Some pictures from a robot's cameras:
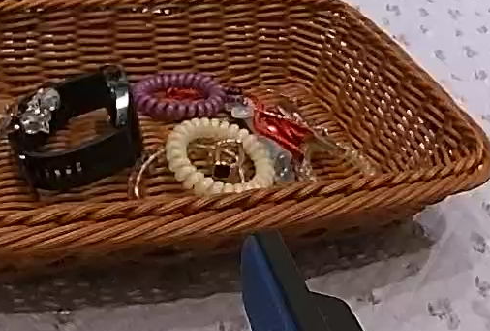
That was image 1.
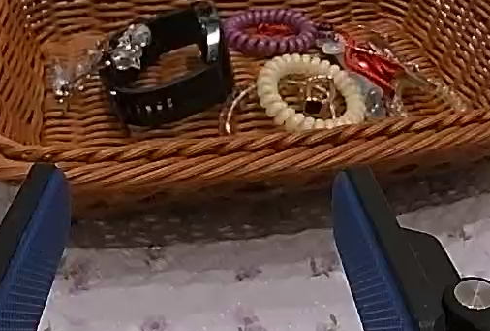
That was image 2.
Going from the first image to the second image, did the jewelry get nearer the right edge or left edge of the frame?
right edge
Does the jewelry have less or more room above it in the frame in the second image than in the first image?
less
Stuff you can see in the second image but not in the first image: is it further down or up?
down
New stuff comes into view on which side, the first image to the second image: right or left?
left
